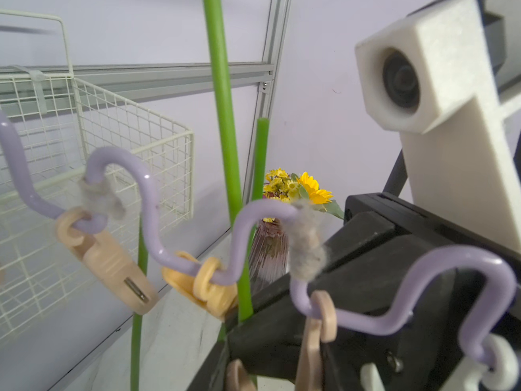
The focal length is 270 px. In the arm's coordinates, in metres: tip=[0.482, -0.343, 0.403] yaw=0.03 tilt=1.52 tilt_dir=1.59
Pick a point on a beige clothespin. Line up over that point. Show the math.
Beige clothespin: at (308, 342)
Spot straight below the gripper: (278, 356)
Offset right in the picture ≈ 0.006 m
Offset up in the picture ≈ -0.005 m, after correcting for the viewing angle (in raw pixels, the point is above the landing spot)
Picture right, in the arm's axes = (cos(yaw), sin(yaw)) = (cos(0.03), sin(0.03)) = (1.000, 0.030)
Picture up, in the arm's axes = (-sin(yaw), cos(yaw)) = (-0.030, 1.000)
Move = offset right × picture right + offset up × picture up = 0.006 × (1.000, 0.030) + (-0.005) × (-0.030, 1.000) = (0.006, -0.005) m
Goal = tip + move = (0.482, -0.343) + (0.006, -0.005) = (0.488, -0.348) m
Distance to move = √(0.006² + (-0.005)²) = 0.008 m
Lined up before moving (within 0.02 m)? 0.008 < 0.02, so yes
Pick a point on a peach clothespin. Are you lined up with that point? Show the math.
Peach clothespin: at (308, 366)
Spot straight below the gripper: (278, 356)
Offset right in the picture ≈ 0.007 m
Offset up in the picture ≈ -0.010 m
Picture right, in the arm's axes = (cos(yaw), sin(yaw)) = (cos(0.03), sin(0.03)) = (1.000, 0.030)
Picture up, in the arm's axes = (-sin(yaw), cos(yaw)) = (-0.030, 1.000)
Move = offset right × picture right + offset up × picture up = 0.007 × (1.000, 0.030) + (-0.010) × (-0.030, 1.000) = (0.007, -0.010) m
Goal = tip + move = (0.482, -0.343) + (0.007, -0.010) = (0.489, -0.353) m
Distance to move = √(0.007² + (-0.010)²) = 0.012 m
Lined up (within 0.02 m)? 0.012 < 0.02, so yes
